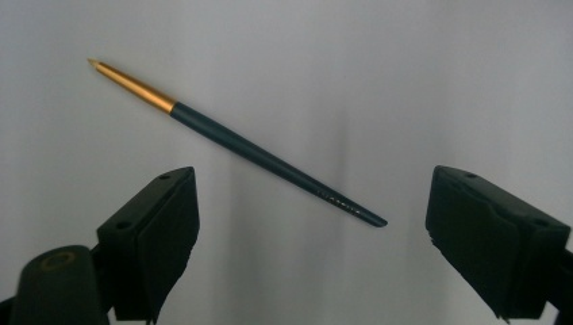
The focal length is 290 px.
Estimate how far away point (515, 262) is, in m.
0.06
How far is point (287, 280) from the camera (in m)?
0.14
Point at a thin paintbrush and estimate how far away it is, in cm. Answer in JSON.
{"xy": [257, 153], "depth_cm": 13.1}
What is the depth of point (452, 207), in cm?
8.5
